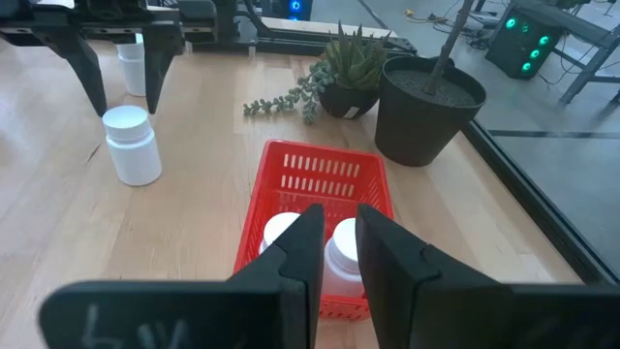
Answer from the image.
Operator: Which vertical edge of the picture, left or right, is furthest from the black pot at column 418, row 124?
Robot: left
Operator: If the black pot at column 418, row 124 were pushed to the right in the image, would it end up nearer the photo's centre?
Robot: no
